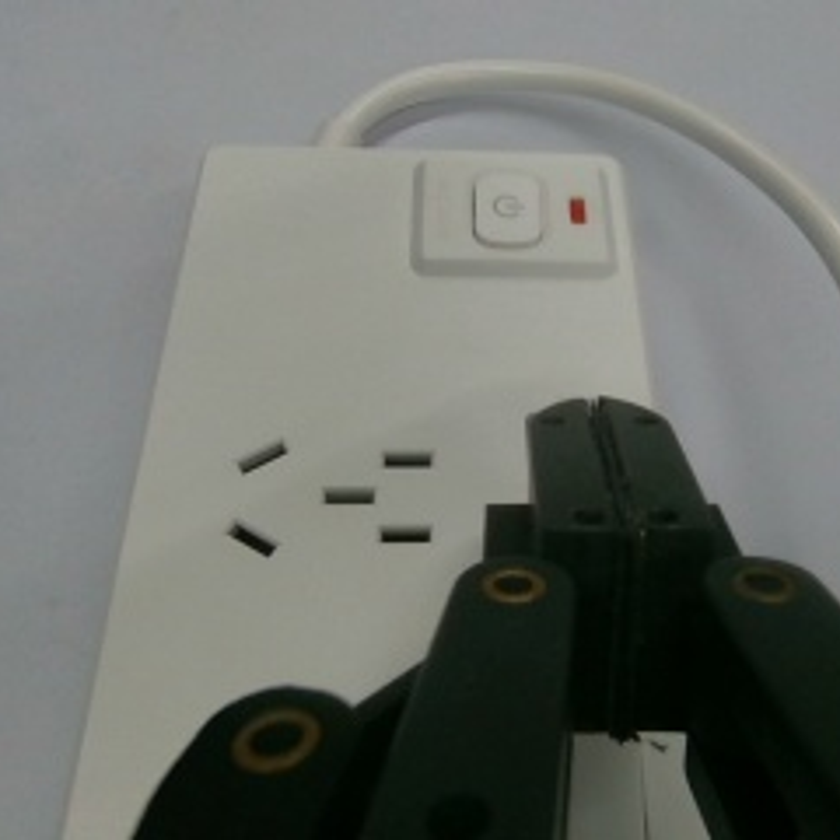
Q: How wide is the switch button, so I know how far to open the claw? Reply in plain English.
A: Side to side, the width of the switch button is about 1.4 centimetres.
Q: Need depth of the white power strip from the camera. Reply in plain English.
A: The camera depth at the white power strip is 13.8 centimetres.
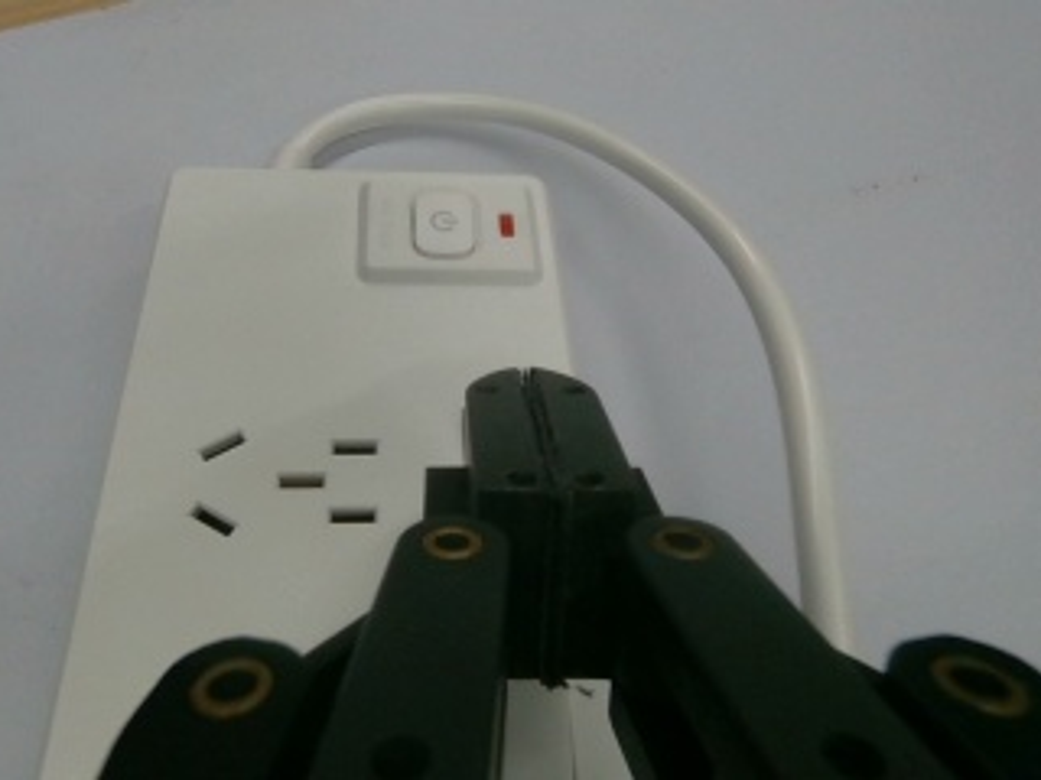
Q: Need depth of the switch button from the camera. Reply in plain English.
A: The camera depth at the switch button is 15.4 centimetres.
